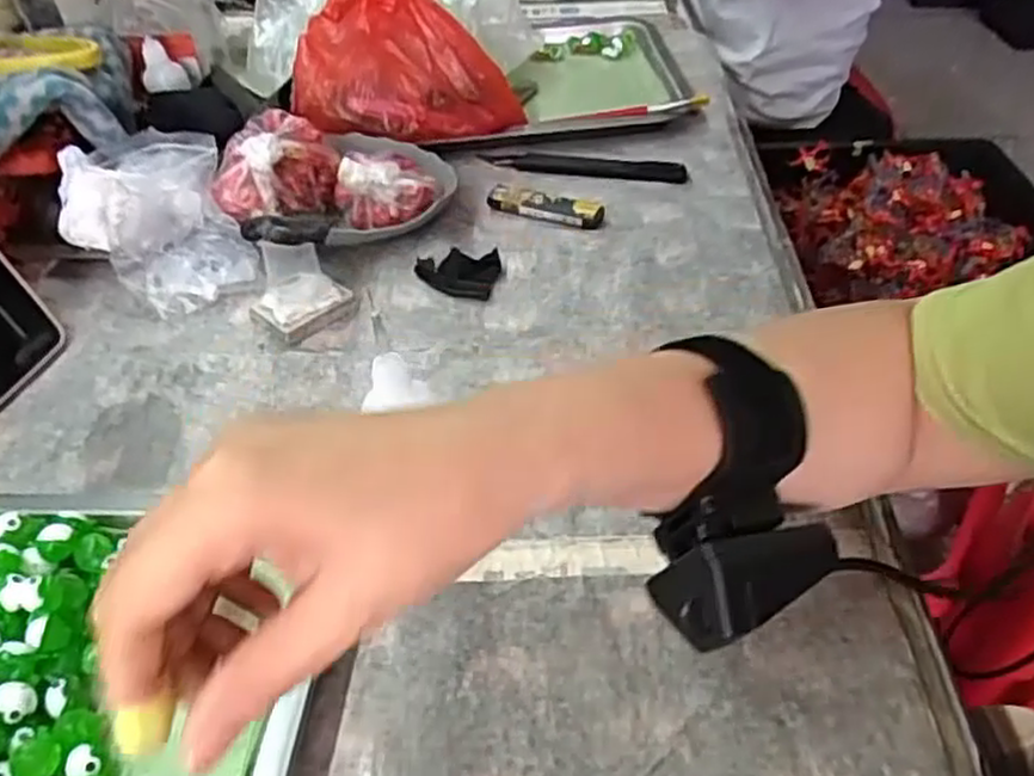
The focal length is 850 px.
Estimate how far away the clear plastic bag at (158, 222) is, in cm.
53.0
